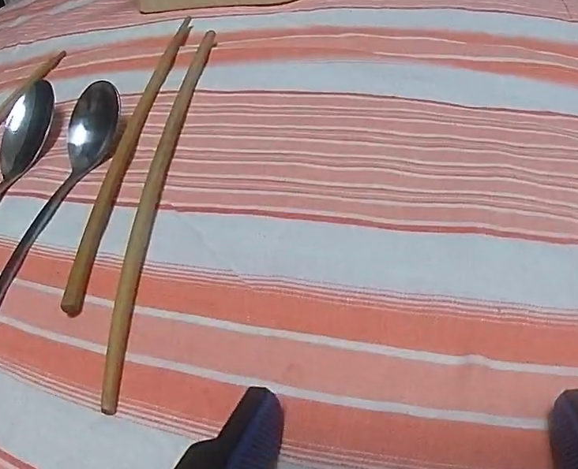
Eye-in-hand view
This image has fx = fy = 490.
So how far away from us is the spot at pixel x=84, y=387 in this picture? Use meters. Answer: ~0.139 meters
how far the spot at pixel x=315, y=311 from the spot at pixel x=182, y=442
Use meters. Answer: ~0.055 meters
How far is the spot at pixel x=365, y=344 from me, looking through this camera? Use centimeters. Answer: ~13.2 centimeters
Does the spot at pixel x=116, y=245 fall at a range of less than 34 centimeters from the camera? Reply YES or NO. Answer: YES
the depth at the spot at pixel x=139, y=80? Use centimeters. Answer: ~27.0 centimeters
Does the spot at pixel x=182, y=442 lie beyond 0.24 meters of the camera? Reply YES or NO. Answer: NO
